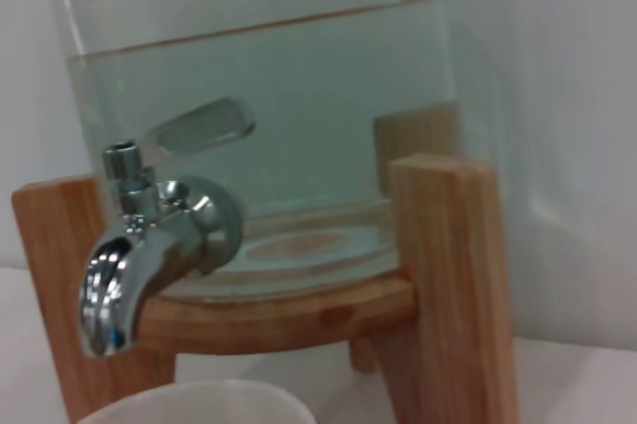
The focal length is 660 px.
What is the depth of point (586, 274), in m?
0.35
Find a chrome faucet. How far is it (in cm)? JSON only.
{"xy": [143, 260], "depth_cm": 18.9}
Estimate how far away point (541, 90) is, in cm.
33.8
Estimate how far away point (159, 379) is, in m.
0.29
